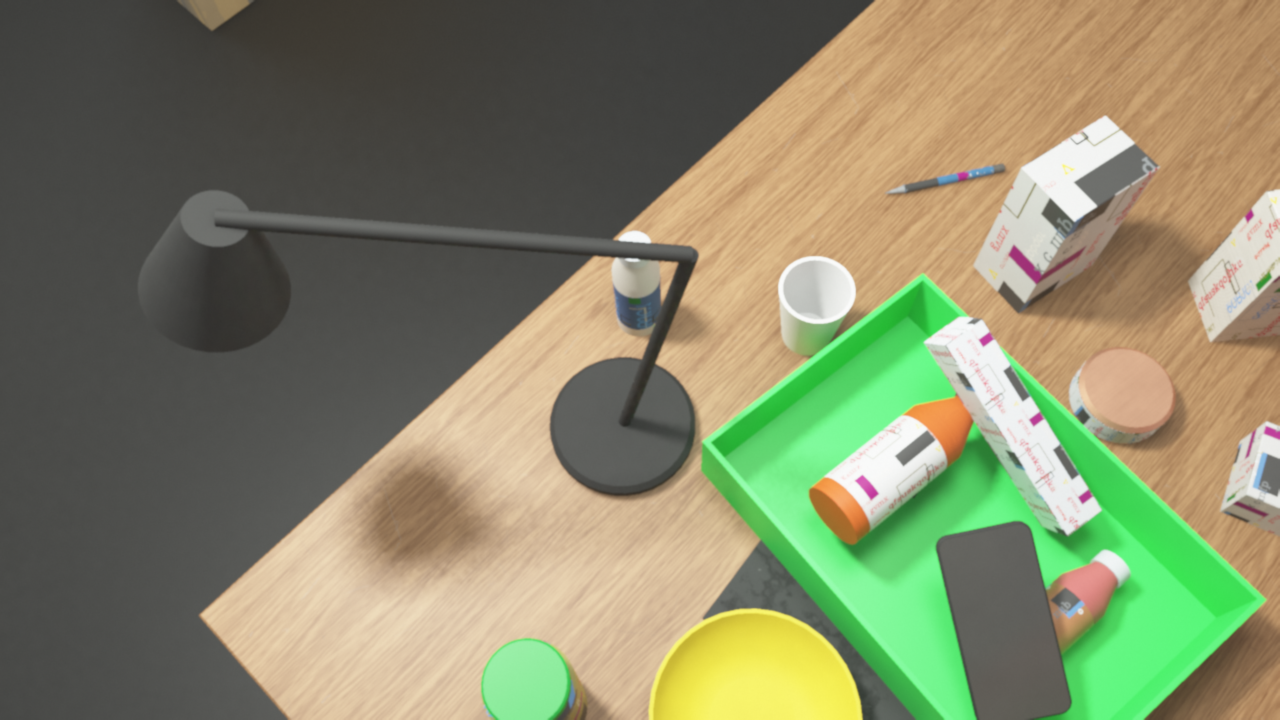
distance from the bottle at pixel <891, 468> to the cup at pixel <814, 300>: 21 cm
distance from the phone at pixel <1003, 623> to the jar at pixel <532, 683>: 37 cm
distance from the spot at pixel <1060, 127> to the spot at pixel <1215, 555>: 48 cm
distance from the spot at pixel <1117, 385> to the spot at pixel <1230, 336>: 14 cm
distance from the spot at pixel <794, 267> to the spot at pixel <989, 468>: 25 cm
front-most of the cup at pixel <814, 300>, the jar at pixel <532, 683>: the jar
